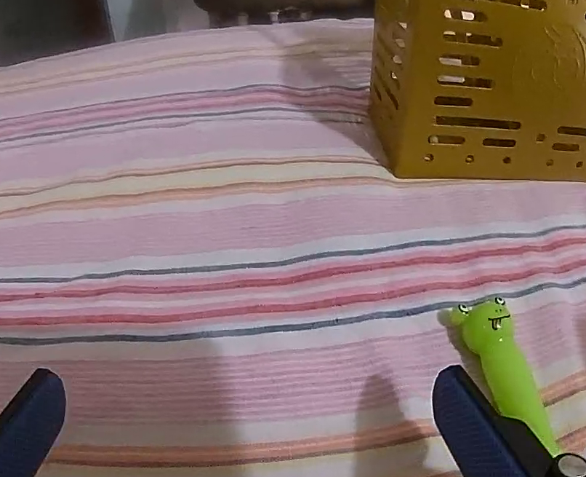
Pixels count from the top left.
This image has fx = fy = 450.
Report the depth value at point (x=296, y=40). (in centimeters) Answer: ~33cm
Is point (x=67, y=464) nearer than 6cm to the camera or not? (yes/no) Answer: No
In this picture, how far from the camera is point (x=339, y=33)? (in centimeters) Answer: ~35cm
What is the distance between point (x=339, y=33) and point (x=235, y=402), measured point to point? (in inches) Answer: ~12in
